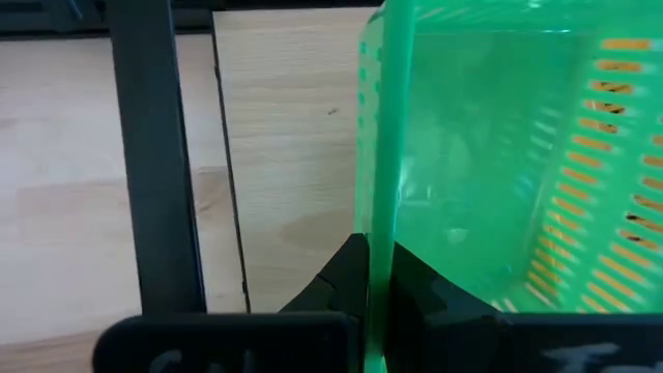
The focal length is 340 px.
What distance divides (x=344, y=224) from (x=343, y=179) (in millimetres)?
26

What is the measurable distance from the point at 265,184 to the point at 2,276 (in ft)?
0.566

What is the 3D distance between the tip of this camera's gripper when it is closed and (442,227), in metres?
0.061

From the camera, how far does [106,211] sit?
0.212 m

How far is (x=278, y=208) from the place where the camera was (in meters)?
0.189

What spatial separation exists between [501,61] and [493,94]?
0.53 inches

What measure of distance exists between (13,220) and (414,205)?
239 mm

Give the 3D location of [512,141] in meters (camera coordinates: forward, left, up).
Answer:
(0.149, -0.079, 0.022)

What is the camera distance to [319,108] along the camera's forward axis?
0.195 meters

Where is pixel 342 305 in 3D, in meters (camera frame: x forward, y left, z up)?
(0.061, -0.001, -0.021)

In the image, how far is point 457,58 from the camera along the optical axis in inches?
5.29

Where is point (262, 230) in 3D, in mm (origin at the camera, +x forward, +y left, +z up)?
(188, 40, -22)

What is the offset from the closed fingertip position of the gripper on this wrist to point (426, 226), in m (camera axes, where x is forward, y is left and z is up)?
(0.044, -0.032, 0.003)

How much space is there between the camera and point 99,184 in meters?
0.212

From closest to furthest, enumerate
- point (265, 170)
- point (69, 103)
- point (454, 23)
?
point (454, 23) → point (265, 170) → point (69, 103)

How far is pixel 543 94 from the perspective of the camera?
5.76 inches

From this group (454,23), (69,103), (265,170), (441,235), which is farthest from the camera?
(69,103)

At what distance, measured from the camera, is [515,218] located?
0.528 feet

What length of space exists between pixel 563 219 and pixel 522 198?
20mm

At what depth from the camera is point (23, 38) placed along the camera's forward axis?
0.206 metres

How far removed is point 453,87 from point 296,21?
4.16 inches

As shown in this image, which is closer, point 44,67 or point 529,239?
point 529,239

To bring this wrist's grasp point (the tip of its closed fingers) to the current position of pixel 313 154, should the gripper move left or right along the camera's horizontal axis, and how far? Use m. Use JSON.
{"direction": "left", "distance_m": 0.022}

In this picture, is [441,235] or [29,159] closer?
[441,235]

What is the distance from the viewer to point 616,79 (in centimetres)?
13.7

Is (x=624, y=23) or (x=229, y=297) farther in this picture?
(x=229, y=297)

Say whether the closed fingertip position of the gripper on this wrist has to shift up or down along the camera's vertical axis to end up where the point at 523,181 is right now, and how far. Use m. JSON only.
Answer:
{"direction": "up", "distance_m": 0.023}
